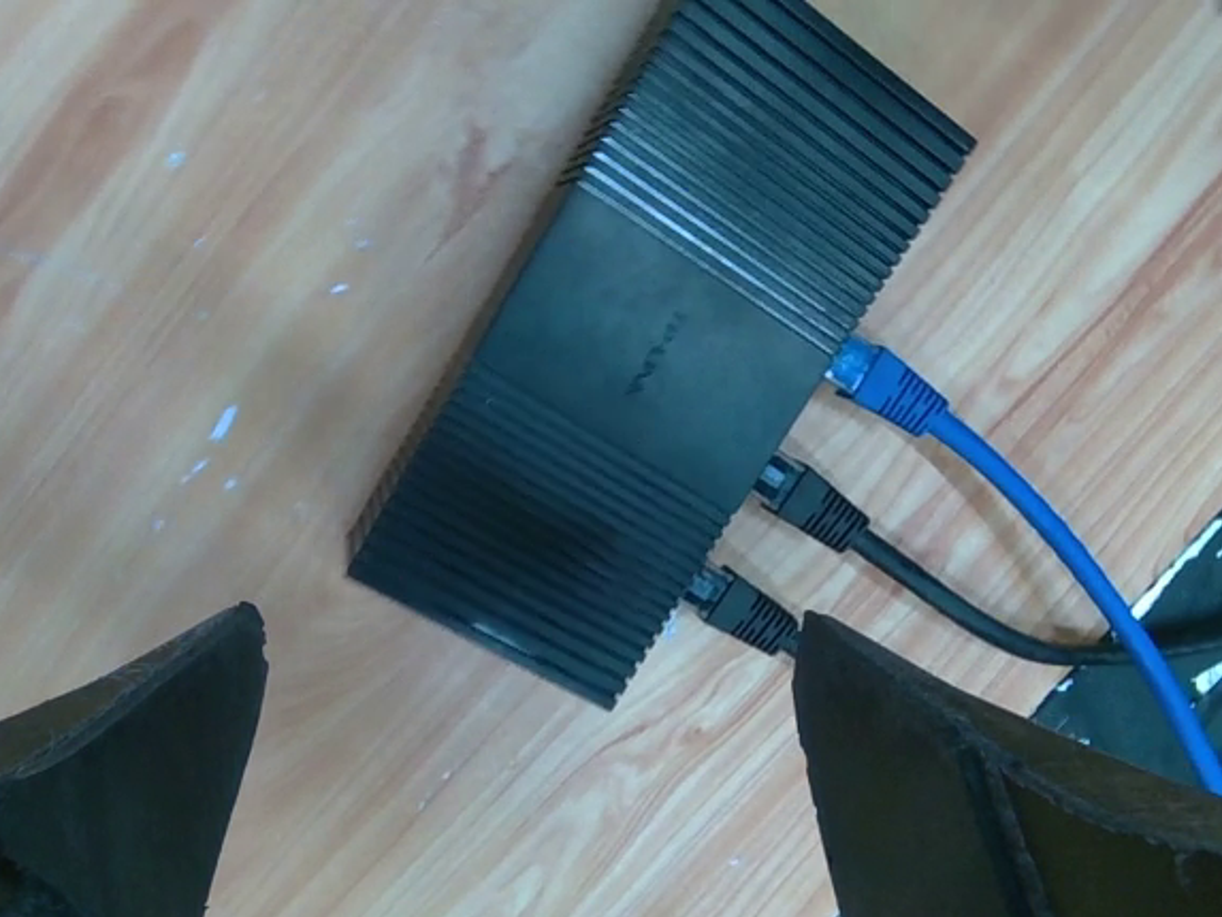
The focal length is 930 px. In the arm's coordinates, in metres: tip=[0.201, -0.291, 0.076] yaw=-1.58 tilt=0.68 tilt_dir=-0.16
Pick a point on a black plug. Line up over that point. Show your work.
Black plug: pixel (734, 606)
Where the gripper would land: (501, 563)
Gap right in the picture ≈ 0.055 m
Gap up in the picture ≈ -0.014 m
Picture right, in the arm's axes = (cos(yaw), sin(yaw)) = (cos(-1.58), sin(-1.58)) = (-0.009, -1.000)
Picture up, in the arm's axes = (-sin(yaw), cos(yaw)) = (1.000, -0.009)
Move = gap right · picture right + gap up · picture up = 0.055 · (-0.009, -1.000) + (-0.014) · (1.000, -0.009) = (-0.014, -0.055) m
Goal = tip + move = (0.201, -0.291) + (-0.014, -0.055) = (0.187, -0.346) m
Distance to move = √((-0.014)² + (-0.055)²) = 0.057 m
Lined up to begin with (within 0.02 m)? 0.057 ≥ 0.02, so no
